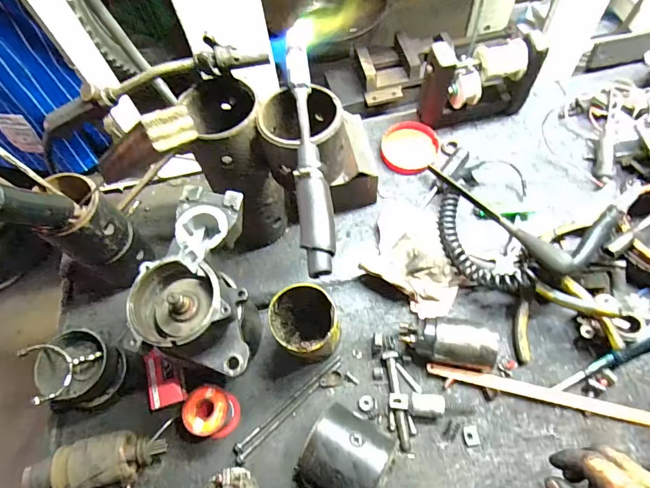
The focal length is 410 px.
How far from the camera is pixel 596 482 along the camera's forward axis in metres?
0.338

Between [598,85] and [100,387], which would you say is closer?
[100,387]

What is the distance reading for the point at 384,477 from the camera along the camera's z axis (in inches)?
16.13

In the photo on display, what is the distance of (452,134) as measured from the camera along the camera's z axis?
2.150 feet

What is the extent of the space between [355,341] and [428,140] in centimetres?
33.4

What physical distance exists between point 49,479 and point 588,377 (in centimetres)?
61.4

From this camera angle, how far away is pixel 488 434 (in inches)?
18.86

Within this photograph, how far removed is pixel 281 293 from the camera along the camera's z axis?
462 millimetres

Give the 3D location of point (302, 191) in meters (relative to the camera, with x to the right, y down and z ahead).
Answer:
(-0.020, -0.046, 0.365)

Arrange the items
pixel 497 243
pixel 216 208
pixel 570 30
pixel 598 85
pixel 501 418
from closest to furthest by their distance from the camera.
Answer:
pixel 216 208 < pixel 501 418 < pixel 497 243 < pixel 598 85 < pixel 570 30

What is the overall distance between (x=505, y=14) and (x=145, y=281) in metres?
1.013

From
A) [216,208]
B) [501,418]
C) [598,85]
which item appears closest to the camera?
[216,208]

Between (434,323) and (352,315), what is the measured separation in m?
0.111

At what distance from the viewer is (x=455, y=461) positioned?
46.9 cm

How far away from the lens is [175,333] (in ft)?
1.344

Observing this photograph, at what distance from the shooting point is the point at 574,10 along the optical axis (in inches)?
28.51

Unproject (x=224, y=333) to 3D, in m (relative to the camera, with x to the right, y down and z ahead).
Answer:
(-0.104, 0.093, 0.427)

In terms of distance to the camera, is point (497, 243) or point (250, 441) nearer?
point (250, 441)

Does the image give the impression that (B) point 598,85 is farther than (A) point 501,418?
Yes

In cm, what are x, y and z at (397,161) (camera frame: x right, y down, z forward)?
(11.2, -12.7, 64.0)

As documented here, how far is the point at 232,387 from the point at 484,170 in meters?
0.471

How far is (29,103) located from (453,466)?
2.927ft

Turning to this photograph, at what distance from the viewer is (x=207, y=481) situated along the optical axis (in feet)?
1.574
